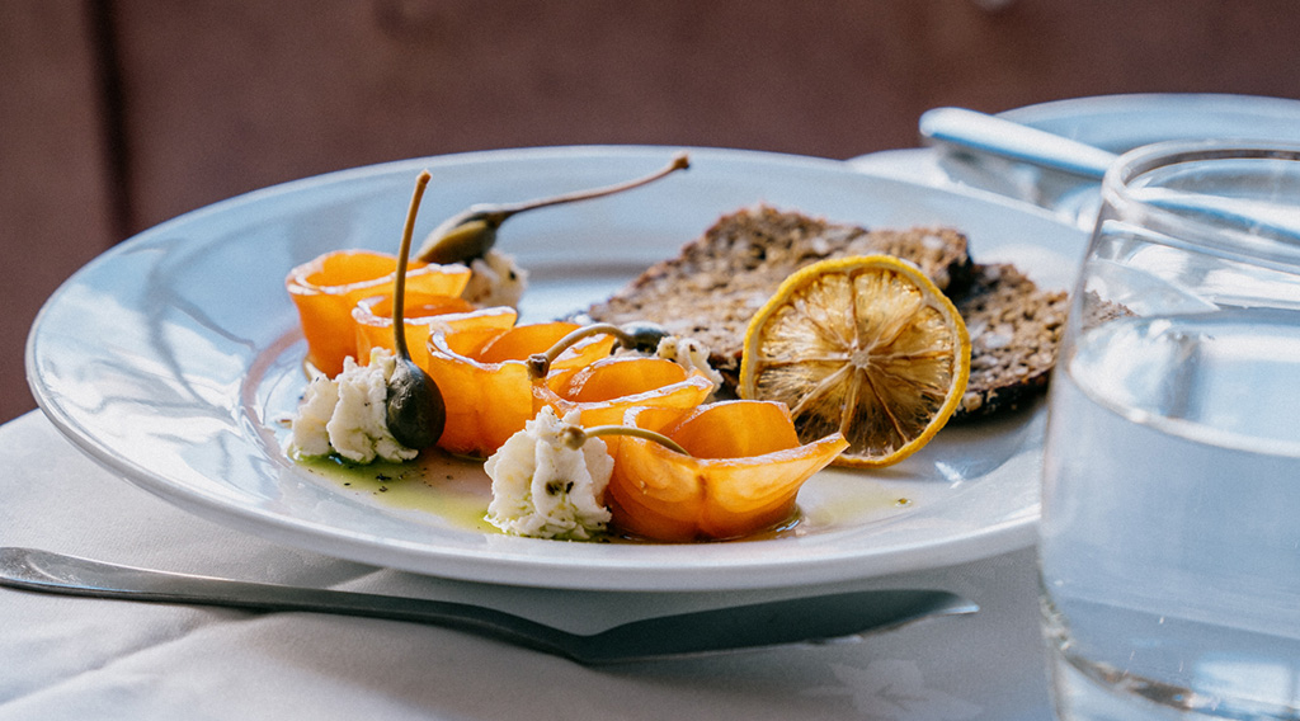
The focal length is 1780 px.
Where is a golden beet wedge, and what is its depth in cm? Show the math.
Position in the image: (712, 474)
Endpoints: (606, 491), (846, 444)
Apparent size = sqrt((846 - 606)^2 + (491 - 444)^2) = 245 px
Actual size ≈ 5.1 cm
Depth = focal length * actual size / apparent size = 1780 * 5.1 / 245 = 37.1 cm
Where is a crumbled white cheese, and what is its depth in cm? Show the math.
Position in the image: (549, 482)
Endpoints: (493, 453), (610, 514)
Apparent size = sqrt((610 - 493)^2 + (514 - 453)^2) = 132 px
Actual size ≈ 2.7 cm
Depth = focal length * actual size / apparent size = 1780 * 2.7 / 132 = 36.4 cm
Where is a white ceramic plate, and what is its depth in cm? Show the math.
Position in the image: (238, 349)
Endpoints: (28, 349), (1041, 411)
Apparent size = sqrt((1041 - 28)^2 + (411 - 349)^2) = 1015 px
Actual size ≈ 24.5 cm
Depth = focal length * actual size / apparent size = 1780 * 24.5 / 1015 = 43.0 cm
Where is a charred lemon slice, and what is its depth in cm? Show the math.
Position in the image: (858, 354)
Endpoints: (749, 326), (965, 386)
Apparent size = sqrt((965 - 749)^2 + (386 - 326)^2) = 224 px
Actual size ≈ 5.4 cm
Depth = focal length * actual size / apparent size = 1780 * 5.4 / 224 = 42.9 cm
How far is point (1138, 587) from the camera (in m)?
0.28
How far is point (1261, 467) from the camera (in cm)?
26.9
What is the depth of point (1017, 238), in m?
0.52
